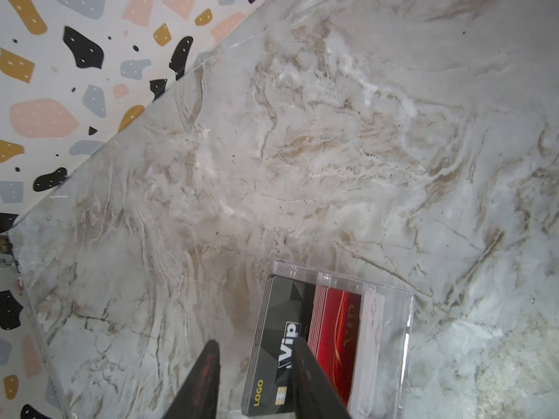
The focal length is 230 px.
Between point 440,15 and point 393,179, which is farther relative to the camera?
point 440,15

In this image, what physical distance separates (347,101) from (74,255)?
14.56 inches

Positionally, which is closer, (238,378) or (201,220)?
(238,378)

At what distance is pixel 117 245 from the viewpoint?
0.865 feet

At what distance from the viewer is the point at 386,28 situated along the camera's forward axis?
29.7 cm

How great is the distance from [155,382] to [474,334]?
292 mm

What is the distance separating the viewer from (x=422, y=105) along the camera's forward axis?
266 millimetres

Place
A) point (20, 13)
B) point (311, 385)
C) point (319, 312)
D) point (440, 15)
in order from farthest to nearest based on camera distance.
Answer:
point (440, 15)
point (20, 13)
point (319, 312)
point (311, 385)

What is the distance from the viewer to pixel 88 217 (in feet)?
0.91

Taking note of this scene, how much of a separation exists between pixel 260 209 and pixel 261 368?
0.14m

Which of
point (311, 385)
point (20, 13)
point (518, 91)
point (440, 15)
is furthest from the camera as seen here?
point (440, 15)

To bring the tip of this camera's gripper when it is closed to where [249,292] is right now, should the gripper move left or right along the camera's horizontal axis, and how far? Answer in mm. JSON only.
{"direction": "left", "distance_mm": 20}

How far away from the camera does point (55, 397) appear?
0.872ft

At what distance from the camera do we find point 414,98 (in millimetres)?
269

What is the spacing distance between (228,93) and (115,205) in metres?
0.20

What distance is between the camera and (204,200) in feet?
0.87

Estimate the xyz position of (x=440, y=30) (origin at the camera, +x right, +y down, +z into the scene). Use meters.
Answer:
(0.172, -0.181, 0.287)

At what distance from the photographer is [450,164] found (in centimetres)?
24.6

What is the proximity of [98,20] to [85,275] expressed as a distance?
0.870ft

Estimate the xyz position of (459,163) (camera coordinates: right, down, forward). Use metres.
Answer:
(0.168, -0.040, 0.246)

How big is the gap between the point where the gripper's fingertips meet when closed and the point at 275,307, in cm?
7.5

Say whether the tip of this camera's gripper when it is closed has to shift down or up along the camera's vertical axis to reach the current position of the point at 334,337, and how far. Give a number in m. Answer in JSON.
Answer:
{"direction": "down", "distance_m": 0.031}

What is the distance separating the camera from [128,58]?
28.0cm

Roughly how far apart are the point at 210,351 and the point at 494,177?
27.9 centimetres

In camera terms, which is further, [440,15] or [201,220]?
[440,15]

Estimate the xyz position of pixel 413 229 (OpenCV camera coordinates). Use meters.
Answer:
(0.122, 0.019, 0.234)

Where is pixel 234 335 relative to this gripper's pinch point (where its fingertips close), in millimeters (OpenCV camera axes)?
(-34, 61, 133)
